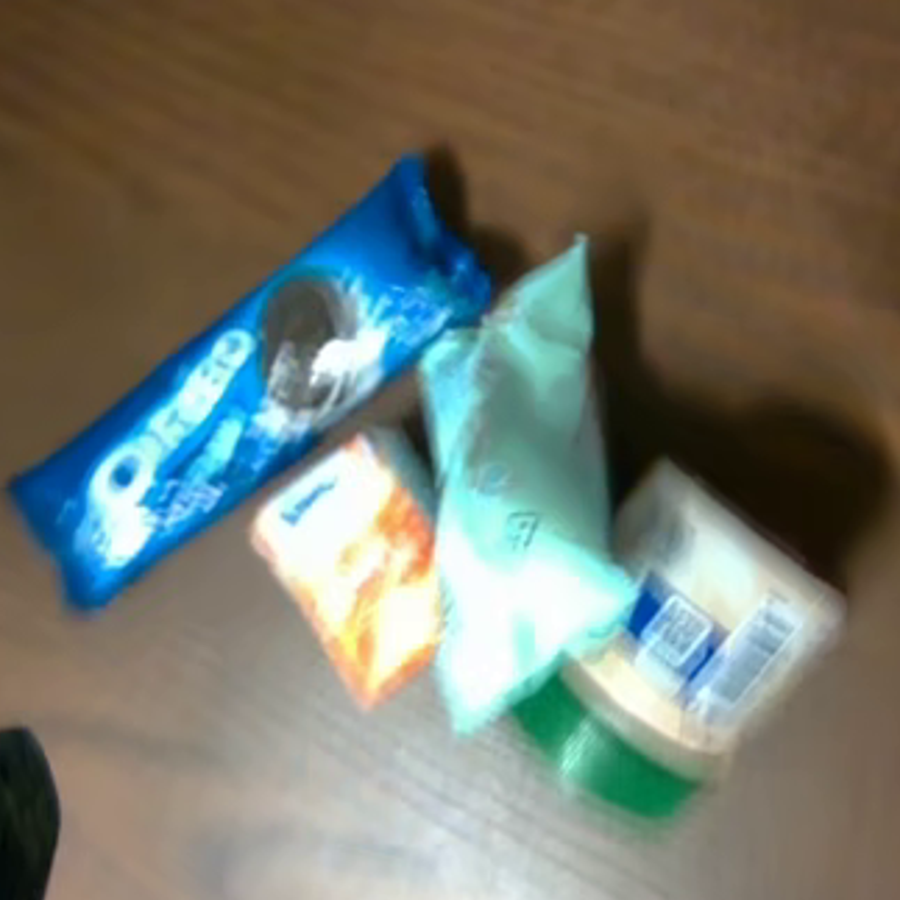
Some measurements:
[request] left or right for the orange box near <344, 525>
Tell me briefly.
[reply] Should be left.
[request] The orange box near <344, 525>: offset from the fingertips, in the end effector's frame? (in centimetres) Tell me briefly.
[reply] Shift 4.6 cm left, 7.2 cm down and 18.4 cm forward.
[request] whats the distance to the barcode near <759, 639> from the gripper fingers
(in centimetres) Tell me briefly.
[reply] Distance is 14.9 cm.
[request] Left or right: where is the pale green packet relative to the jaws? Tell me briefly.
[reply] Going by the photo, right.
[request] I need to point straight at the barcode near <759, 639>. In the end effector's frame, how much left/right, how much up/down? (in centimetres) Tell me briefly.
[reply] Go 6.9 cm right and 6.6 cm down.
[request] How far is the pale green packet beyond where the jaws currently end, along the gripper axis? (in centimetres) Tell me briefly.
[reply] 11.9 cm along the approach axis.
